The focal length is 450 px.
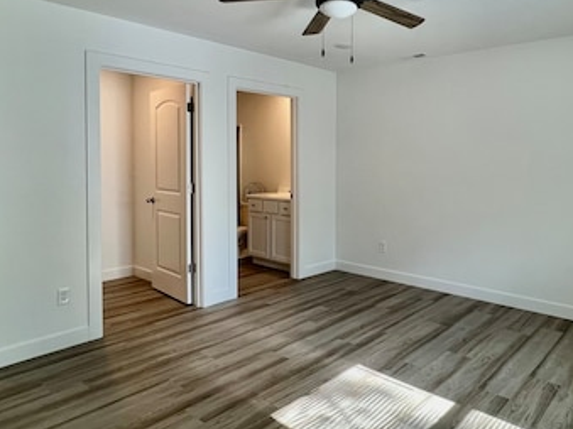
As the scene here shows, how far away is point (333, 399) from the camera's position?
2719mm

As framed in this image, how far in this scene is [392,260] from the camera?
199 inches

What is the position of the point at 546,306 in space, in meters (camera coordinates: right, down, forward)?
(2.38, 0.84, 3.76)

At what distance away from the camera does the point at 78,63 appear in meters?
3.57

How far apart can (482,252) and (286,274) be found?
7.95ft

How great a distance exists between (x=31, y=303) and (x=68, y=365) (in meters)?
0.53

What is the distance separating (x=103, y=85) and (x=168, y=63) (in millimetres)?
1623

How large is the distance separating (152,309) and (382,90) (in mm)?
3254

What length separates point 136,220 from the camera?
564 cm

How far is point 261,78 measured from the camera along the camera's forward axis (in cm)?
463

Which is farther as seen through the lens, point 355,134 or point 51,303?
point 355,134

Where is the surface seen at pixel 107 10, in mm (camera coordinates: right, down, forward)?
(-1276, -1522, 3499)

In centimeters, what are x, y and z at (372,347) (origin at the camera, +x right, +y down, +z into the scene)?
(68, 99, 340)

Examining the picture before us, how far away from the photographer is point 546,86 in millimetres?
3538

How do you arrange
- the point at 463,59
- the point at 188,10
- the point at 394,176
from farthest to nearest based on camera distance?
the point at 394,176 → the point at 463,59 → the point at 188,10

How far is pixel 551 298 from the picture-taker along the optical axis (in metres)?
3.73

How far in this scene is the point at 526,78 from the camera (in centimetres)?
366

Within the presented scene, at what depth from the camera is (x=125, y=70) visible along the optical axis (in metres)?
3.81

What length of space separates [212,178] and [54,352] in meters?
1.78

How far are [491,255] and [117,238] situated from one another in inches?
164

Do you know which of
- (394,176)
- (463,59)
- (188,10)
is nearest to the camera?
(188,10)

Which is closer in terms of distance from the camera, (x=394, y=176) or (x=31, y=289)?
(x=31, y=289)
